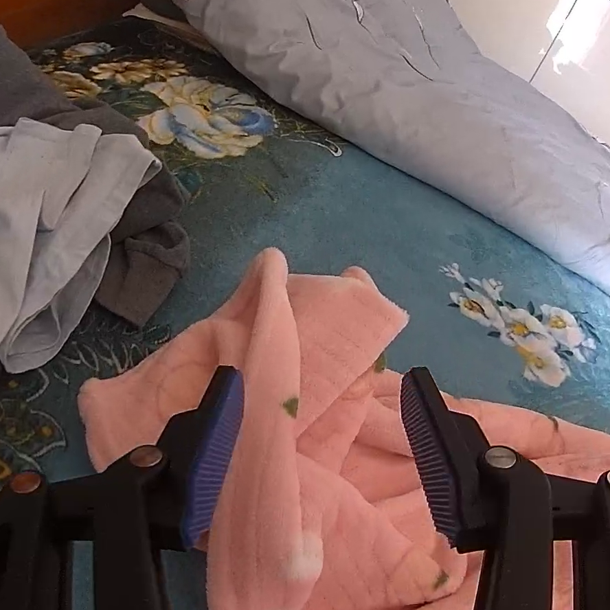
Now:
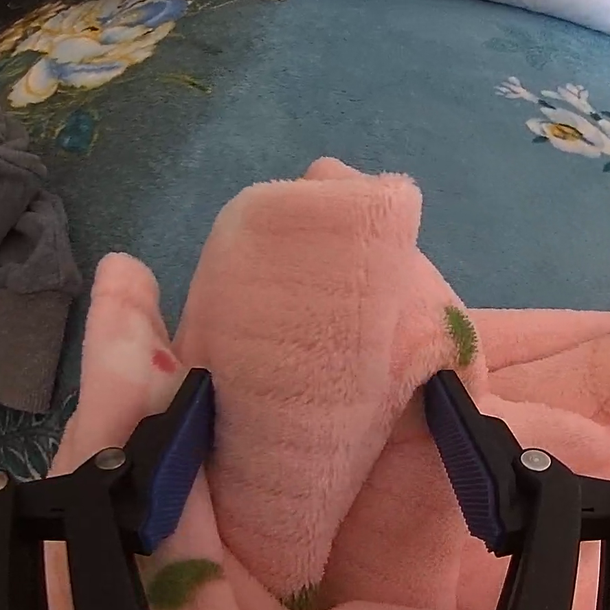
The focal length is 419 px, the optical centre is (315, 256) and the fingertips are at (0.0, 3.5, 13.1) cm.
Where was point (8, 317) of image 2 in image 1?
[142, 269]
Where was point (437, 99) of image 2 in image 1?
[401, 261]
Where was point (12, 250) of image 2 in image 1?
[154, 236]
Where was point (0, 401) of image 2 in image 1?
[113, 310]
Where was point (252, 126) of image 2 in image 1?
[294, 235]
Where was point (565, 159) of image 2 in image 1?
[464, 321]
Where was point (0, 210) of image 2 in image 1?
[160, 213]
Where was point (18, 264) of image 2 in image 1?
[163, 246]
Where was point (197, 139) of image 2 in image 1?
[261, 228]
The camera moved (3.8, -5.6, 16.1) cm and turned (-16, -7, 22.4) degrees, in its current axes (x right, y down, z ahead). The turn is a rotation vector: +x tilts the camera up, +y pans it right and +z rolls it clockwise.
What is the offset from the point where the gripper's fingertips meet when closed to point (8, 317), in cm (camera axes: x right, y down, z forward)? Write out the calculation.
Match in image 1: (142, 269)
Lens distortion: too large to triangulate
Depth ≈ 14.7 cm
Right of the camera ≈ -13.5 cm
Down from the camera ≈ 2.7 cm
From the fingertips = (right, down, depth) - fingertips = (-13.5, 2.7, 14.7) - (0.0, 3.5, 13.1) = (-13.5, -0.8, 1.6) cm
Between the fingers? no
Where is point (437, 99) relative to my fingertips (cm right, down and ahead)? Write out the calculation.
Match in image 1: (401, 261)
Lens distortion: too large to triangulate
Depth ≈ 25.4 cm
Right of the camera ≈ 8.1 cm
Down from the camera ≈ -10.3 cm
From the fingertips = (right, down, depth) - fingertips = (8.1, -10.3, 25.4) - (0.0, 3.5, 13.1) = (8.1, -13.8, 12.3) cm
Between the fingers? no
